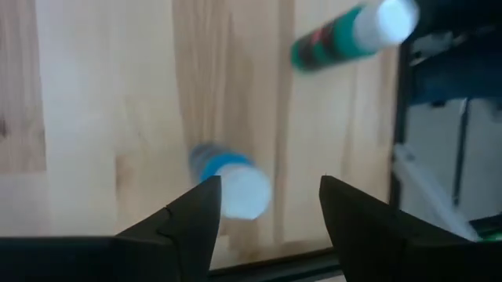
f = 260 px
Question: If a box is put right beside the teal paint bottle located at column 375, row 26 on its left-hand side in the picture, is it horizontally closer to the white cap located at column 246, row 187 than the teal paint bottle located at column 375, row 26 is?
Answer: yes

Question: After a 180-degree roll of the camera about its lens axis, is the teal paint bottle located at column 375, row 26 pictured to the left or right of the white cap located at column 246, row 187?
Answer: left

